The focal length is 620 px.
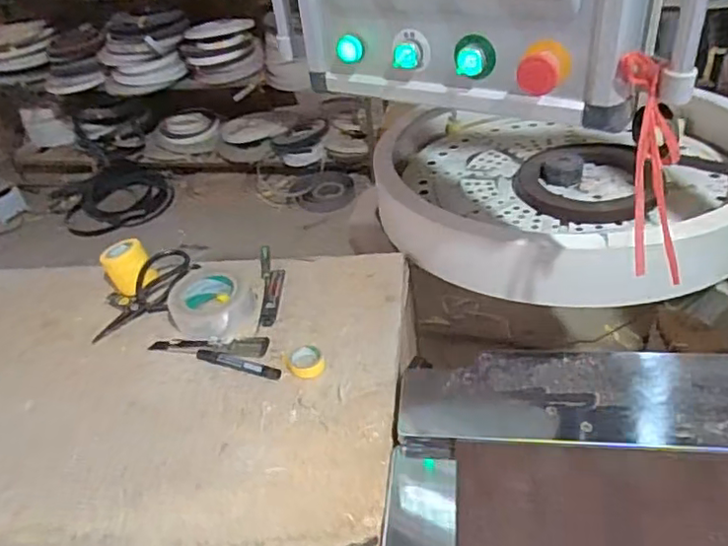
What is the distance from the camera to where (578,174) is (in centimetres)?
105.9

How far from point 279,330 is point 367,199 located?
382 mm

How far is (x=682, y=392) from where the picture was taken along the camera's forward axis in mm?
677

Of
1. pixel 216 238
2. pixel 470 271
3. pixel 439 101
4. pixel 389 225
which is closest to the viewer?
pixel 439 101

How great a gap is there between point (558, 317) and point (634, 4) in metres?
1.59

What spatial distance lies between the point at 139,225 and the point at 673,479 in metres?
2.59

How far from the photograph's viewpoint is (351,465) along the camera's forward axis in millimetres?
688

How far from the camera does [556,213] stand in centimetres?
100.7

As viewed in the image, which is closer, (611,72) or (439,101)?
(611,72)

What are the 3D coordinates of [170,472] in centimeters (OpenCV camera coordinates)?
(-22.1, 22.8, 70.4)

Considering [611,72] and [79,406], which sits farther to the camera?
[79,406]

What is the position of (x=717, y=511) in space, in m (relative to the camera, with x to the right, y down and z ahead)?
(0.332, 0.224, 0.579)

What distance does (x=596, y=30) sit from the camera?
53.9cm

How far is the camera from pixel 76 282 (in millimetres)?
1018

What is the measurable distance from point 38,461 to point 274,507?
308 millimetres

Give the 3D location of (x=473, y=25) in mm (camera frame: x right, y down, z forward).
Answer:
(106, -241, 598)

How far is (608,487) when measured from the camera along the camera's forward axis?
615mm

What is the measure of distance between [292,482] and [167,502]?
0.453ft

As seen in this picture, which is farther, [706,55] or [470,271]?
[706,55]

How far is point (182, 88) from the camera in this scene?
274.5 cm

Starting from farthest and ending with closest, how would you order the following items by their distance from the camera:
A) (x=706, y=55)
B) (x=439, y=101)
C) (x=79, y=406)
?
1. (x=706, y=55)
2. (x=79, y=406)
3. (x=439, y=101)

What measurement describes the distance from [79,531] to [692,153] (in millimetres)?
1120

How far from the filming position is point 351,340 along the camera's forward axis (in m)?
0.84
